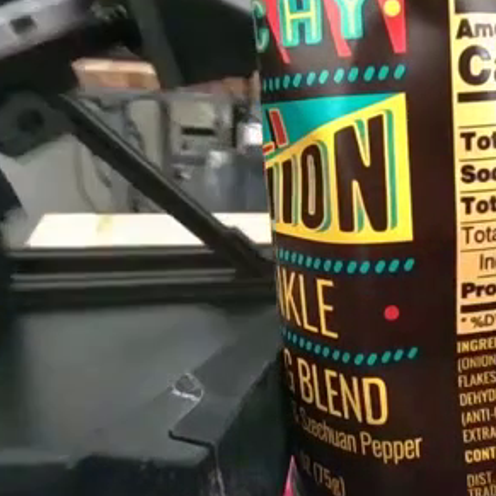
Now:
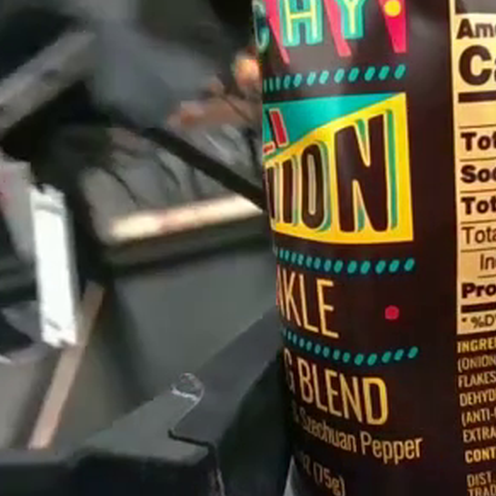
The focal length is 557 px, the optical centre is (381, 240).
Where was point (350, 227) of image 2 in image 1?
moved
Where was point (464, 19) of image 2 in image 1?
moved
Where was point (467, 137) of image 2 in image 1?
moved
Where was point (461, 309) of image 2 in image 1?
moved
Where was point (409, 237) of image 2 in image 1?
moved
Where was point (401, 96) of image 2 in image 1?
moved
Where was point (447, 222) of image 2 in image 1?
moved
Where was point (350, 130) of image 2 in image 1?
moved
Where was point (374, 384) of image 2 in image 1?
moved
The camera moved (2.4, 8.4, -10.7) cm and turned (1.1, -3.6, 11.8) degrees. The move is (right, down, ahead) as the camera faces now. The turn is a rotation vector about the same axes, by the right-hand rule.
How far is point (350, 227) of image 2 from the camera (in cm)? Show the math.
Same point in image 1: it moved, so can't triangulate
Depth by eye: about 6.9 cm
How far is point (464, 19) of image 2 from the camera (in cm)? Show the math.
Same point in image 1: it moved, so can't triangulate
Depth by eye: about 6.6 cm
